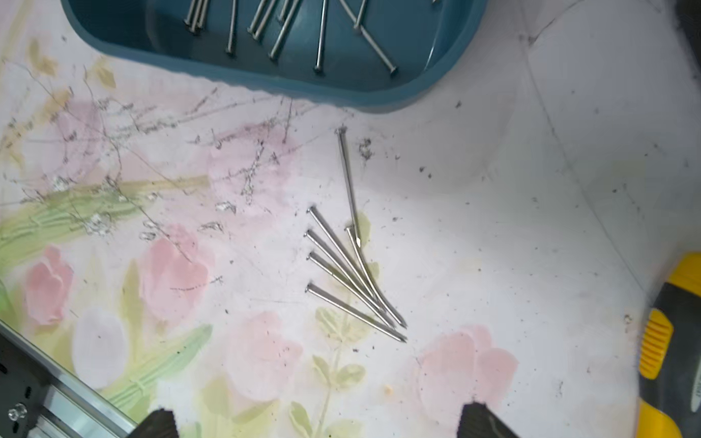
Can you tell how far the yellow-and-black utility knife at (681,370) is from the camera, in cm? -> about 19.3 centimeters
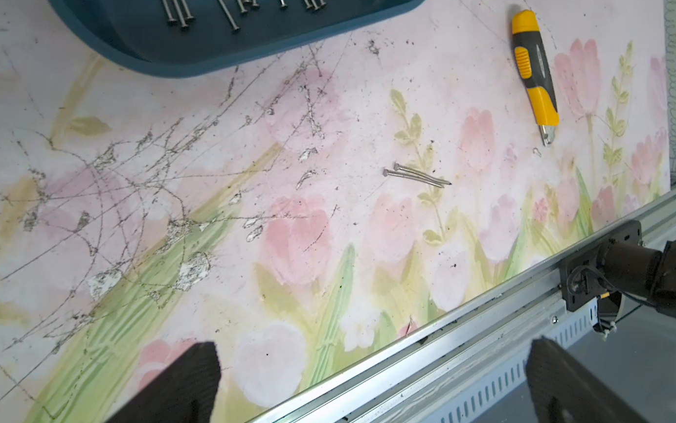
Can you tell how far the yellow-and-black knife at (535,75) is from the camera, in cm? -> about 34.6 centimeters
